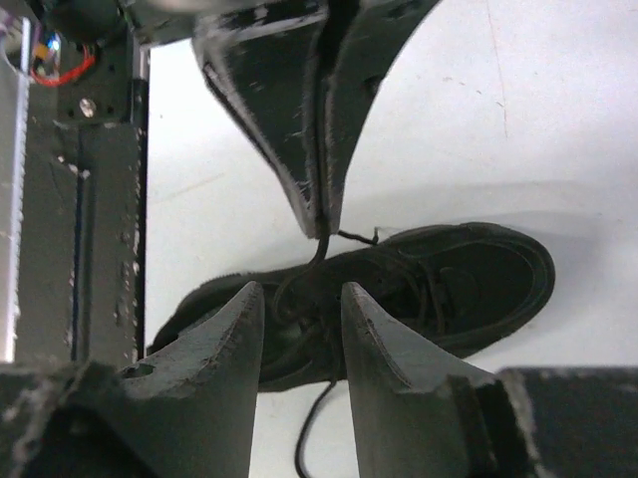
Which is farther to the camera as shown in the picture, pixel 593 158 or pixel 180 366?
pixel 593 158

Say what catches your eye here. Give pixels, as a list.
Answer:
- thin black lace (321, 248)

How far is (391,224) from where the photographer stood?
356mm

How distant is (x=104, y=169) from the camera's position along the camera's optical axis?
0.386 metres

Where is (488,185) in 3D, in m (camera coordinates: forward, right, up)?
(0.350, 0.136, 0.043)

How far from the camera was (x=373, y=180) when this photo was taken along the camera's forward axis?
361 millimetres

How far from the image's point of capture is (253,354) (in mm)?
127

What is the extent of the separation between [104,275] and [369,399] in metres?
0.350

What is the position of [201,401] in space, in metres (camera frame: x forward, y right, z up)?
(0.068, -0.019, -0.026)

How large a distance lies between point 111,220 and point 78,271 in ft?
0.180

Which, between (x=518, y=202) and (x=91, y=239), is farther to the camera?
(x=91, y=239)

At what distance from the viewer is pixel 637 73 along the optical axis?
34.4 cm

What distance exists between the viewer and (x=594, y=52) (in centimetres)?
34.9

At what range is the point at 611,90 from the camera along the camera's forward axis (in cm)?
34.5

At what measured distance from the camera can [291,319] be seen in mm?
258

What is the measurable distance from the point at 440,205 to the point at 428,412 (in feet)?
1.044

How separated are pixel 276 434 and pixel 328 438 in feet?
0.140

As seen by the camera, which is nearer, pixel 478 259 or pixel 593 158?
pixel 478 259
